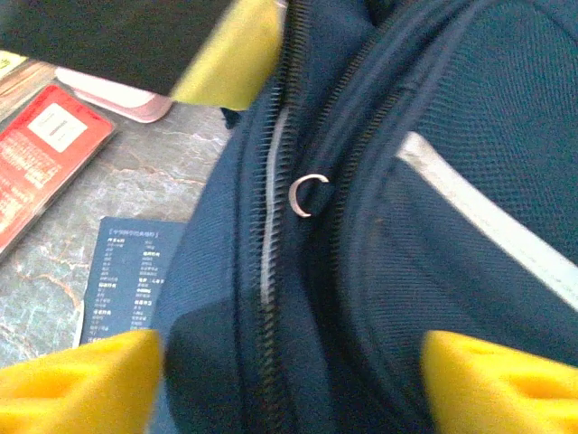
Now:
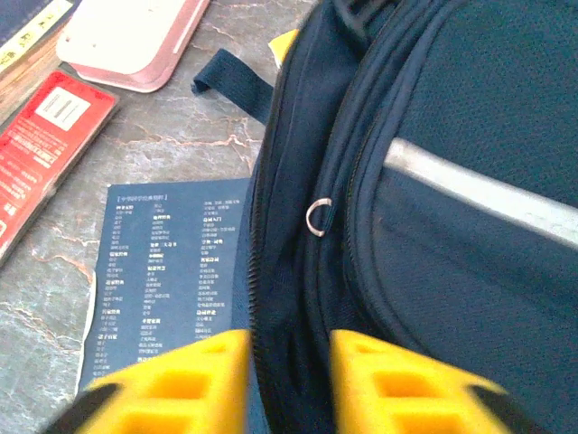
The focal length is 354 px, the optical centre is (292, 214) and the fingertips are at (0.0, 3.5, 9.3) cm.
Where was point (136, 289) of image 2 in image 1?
[122, 321]
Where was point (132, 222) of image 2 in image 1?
[122, 255]
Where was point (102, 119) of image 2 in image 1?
[98, 144]
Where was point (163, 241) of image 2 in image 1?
[151, 277]
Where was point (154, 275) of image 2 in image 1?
[141, 309]
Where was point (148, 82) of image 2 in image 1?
[147, 115]
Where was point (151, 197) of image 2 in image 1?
[142, 233]
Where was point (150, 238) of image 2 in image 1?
[139, 273]
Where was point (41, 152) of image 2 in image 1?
[33, 170]
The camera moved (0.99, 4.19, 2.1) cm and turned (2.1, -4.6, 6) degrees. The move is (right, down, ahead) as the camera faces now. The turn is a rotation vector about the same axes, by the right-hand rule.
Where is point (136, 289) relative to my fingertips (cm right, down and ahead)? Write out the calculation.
Match in image 1: (122, 321)
Lens distortion: small
Corrected for the turn = (122, 321) rotated by (-2.1, 4.6, -6) degrees = (166, 347)
Shift in y = 347 - 289 = 58 px
Pixels from centre = 347 - 214 = 133 px
Depth = (focal length × move down - pixels from centre × move ahead) / shift = (354 × 4.19 - 133 × 2.1) / 58 = (1483.26 - 279.3) / 58 = 1203.96 / 58 = 20.8 cm
Right of the camera = (x - centre x) × depth / focal length = (136 - 292) × 20.8 / 354 = -9.2 cm
Down from the camera = (y - centre y) × depth / focal length = (289 - 214) × 20.8 / 354 = 4.4 cm
Offset = (right, down, depth) - fingertips = (-9.2, 4.4, 20.8) - (0.0, 3.5, 9.3) = (-9.2, 0.9, 11.5) cm
Between the fingers? no
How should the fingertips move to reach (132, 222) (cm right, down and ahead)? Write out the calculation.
Match in image 1: (122, 255)
Lens distortion: small
Corrected for the turn = (122, 255) rotated by (-2.1, 4.6, -6) degrees = (161, 282)
Shift in y = 282 - 222 = 60 px
Pixels from centre = 282 - 214 = 68 px
Depth = (focal length × move down - pixels from centre × move ahead) / shift = (354 × 4.19 - 68 × 2.1) / 60 = (1483.26 - 142.8) / 60 = 1340.46 / 60 = 22.3 cm
Right of the camera ≈ -10.2 cm
Down from the camera ≈ 0.6 cm
Offset = (right, down, depth) - fingertips = (-10.2, 0.6, 22.3) - (0.0, 3.5, 9.3) = (-10.2, -2.9, 13.0) cm
Between the fingers? no
